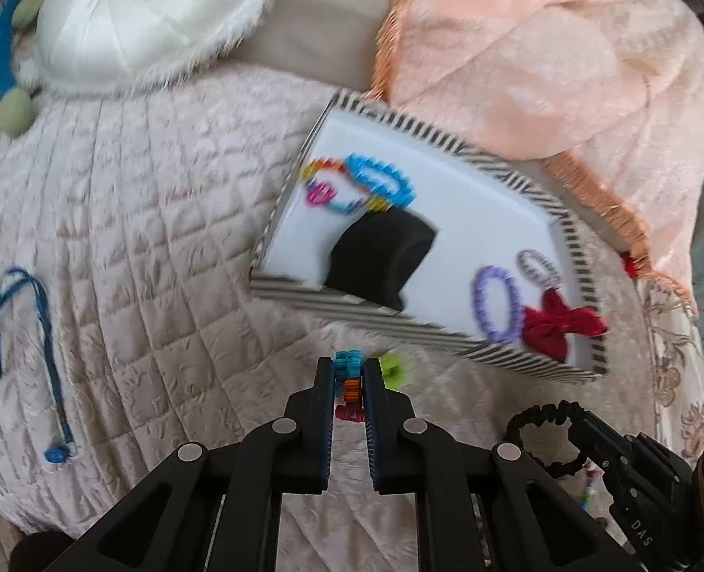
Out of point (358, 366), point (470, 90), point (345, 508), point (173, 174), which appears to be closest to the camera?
point (358, 366)

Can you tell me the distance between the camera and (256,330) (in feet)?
0.574

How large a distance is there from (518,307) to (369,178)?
17.3 cm

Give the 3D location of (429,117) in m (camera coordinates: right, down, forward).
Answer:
(0.109, -0.236, 0.373)

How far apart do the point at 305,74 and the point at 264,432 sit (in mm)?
479

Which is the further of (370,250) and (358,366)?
(370,250)

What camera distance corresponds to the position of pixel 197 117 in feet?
0.815

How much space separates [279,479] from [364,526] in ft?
0.384

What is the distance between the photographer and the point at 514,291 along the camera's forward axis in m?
0.256

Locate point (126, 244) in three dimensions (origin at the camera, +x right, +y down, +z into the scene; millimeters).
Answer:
(-156, -31, 170)

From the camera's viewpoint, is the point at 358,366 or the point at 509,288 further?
the point at 509,288

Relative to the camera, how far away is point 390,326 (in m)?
0.183

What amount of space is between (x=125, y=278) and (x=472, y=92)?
17.44 inches

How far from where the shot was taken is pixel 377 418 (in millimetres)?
81

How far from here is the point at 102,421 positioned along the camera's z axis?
0.112m

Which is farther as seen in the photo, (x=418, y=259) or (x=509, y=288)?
(x=509, y=288)

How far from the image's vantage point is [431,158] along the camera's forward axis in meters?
0.315

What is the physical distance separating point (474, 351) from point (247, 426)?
152 millimetres

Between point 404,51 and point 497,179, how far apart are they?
20.5 centimetres

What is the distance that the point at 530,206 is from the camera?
340mm

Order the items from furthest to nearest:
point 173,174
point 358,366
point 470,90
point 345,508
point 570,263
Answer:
point 470,90, point 570,263, point 173,174, point 345,508, point 358,366

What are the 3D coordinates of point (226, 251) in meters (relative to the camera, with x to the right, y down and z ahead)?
(-0.085, -0.024, 0.195)

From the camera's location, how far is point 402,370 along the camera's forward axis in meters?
0.192
